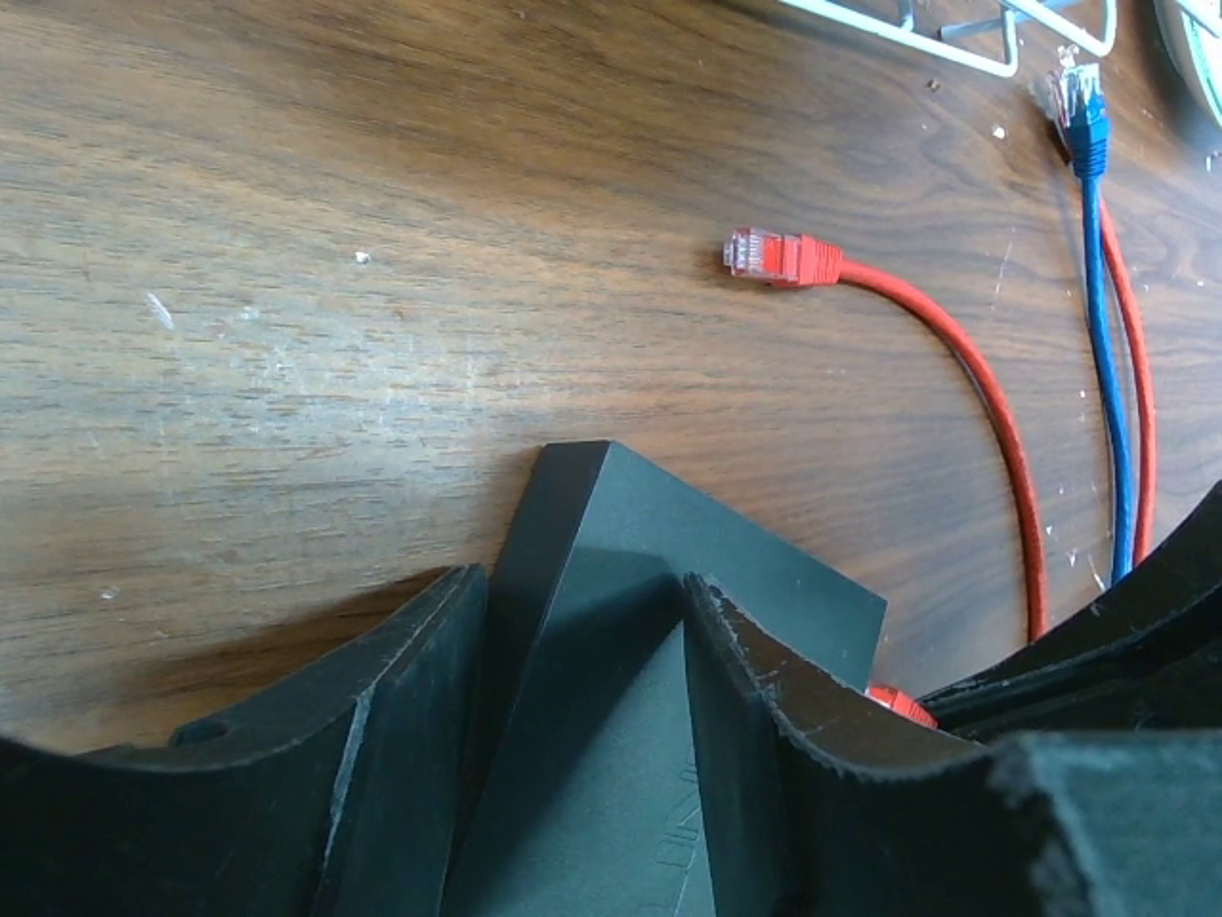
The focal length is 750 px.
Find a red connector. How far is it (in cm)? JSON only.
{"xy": [760, 256], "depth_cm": 19.3}
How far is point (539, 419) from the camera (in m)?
0.162
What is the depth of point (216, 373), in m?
0.125
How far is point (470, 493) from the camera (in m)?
0.153
